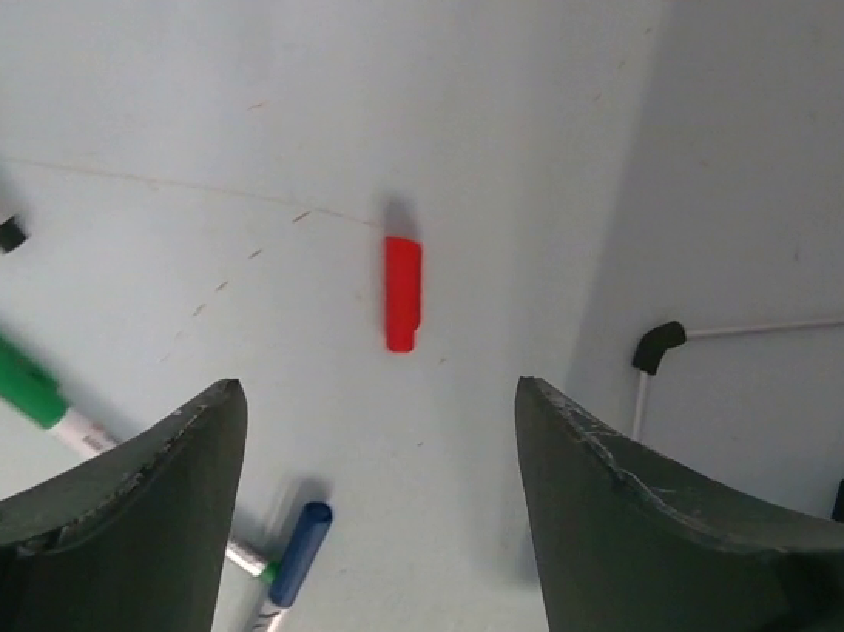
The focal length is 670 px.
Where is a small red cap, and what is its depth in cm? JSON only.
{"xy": [401, 248], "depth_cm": 23.1}
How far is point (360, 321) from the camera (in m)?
0.240
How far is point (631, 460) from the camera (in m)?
0.095
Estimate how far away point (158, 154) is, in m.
0.203
